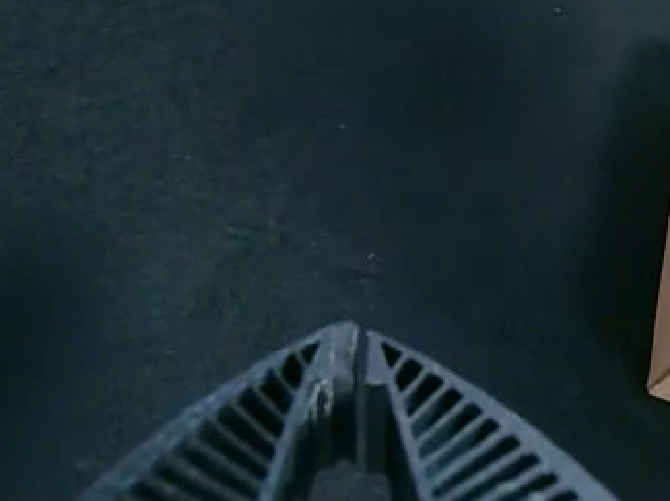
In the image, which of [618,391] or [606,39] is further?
[606,39]

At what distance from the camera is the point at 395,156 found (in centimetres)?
32.2

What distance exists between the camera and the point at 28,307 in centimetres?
27.4

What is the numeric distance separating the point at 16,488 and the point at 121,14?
0.192 meters

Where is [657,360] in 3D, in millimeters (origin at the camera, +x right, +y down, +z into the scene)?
(102, 35, 271)

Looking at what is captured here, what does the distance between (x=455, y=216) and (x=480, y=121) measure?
51 millimetres

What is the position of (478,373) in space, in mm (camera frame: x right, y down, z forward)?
(44, 38, 269)

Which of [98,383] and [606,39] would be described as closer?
[98,383]

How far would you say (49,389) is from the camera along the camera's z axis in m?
0.259

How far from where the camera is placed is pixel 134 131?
32.0 cm

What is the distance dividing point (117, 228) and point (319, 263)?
0.215 feet

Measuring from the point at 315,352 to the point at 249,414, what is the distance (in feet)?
0.052

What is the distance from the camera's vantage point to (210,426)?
0.350 ft

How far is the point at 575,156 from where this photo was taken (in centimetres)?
32.9

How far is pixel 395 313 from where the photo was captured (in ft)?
0.921

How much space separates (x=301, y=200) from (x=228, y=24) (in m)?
0.095

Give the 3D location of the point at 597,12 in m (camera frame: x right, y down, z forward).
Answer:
(0.119, -0.108, 0.385)

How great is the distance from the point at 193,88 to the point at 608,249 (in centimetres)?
16.4

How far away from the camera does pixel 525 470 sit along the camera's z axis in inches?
3.80

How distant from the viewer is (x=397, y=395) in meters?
0.113
